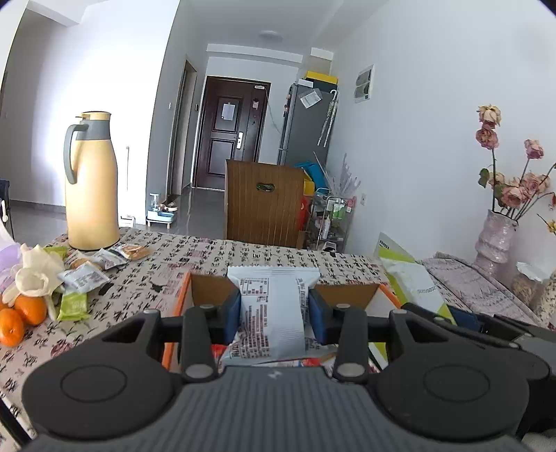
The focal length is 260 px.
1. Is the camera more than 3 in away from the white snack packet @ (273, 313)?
yes
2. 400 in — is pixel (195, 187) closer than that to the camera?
yes
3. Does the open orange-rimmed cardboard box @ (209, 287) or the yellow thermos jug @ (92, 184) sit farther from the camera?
Looks like the yellow thermos jug.
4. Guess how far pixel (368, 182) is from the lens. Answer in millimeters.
The camera is 1918 mm from pixel (368, 182).
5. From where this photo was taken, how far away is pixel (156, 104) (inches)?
Estimated at 89 in.
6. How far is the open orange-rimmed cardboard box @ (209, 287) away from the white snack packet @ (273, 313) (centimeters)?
That's roughly 28 cm.
